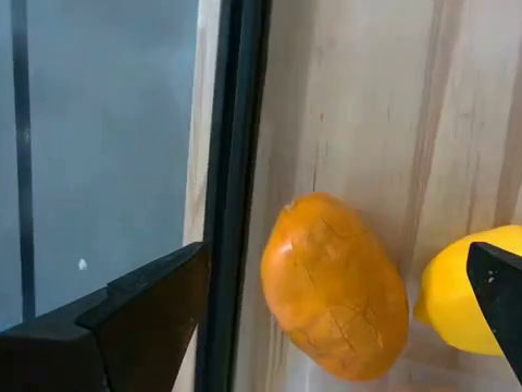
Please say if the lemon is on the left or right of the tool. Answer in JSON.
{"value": "right"}
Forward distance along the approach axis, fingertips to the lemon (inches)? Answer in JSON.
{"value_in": 0.9}
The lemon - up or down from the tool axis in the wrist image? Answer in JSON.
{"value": "down"}
